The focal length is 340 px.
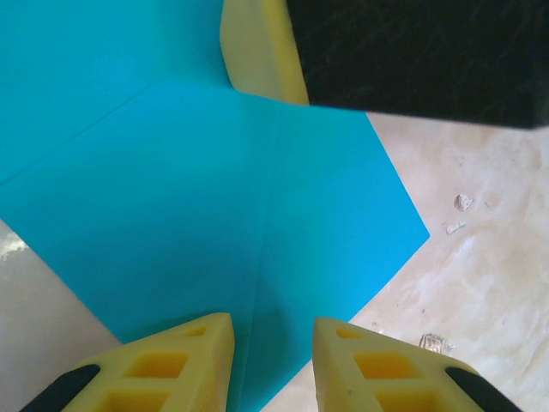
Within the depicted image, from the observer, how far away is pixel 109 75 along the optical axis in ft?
0.26

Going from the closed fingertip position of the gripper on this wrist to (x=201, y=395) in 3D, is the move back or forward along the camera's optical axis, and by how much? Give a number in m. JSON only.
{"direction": "back", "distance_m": 0.034}

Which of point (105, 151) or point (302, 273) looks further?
point (302, 273)

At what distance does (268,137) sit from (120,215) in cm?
4.4

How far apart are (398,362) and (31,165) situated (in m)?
0.09

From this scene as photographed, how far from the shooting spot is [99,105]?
78 millimetres

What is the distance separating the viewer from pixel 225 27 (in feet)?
0.25

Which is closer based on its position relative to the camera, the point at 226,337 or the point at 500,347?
the point at 226,337

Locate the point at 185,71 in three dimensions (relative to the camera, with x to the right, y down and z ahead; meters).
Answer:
(-0.021, -0.035, 0.085)

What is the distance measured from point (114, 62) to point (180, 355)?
0.07 metres

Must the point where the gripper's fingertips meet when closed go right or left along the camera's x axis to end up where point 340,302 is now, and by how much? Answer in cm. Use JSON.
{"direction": "right", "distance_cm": 2.2}

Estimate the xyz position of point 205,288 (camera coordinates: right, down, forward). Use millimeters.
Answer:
(-17, 22, 91)

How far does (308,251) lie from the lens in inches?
4.06

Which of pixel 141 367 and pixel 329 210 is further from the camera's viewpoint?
pixel 329 210

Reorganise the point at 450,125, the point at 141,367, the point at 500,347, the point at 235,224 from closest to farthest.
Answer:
the point at 141,367 < the point at 235,224 < the point at 450,125 < the point at 500,347

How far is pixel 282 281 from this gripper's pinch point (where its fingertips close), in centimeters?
1.5

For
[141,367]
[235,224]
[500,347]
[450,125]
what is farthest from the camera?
[500,347]

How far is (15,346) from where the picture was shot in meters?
0.07

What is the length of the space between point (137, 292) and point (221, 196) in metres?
0.03

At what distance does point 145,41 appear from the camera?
3.19 inches

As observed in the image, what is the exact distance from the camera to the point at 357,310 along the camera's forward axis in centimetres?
11.2

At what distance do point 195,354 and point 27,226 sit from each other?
47mm

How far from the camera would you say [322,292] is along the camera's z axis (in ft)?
0.35

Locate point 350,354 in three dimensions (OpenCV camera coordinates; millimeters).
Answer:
(17, 30, 69)

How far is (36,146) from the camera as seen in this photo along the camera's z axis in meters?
0.07

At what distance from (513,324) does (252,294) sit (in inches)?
4.87

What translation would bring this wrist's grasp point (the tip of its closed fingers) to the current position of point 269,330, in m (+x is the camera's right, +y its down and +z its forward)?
(-0.001, 0.002, 0.006)
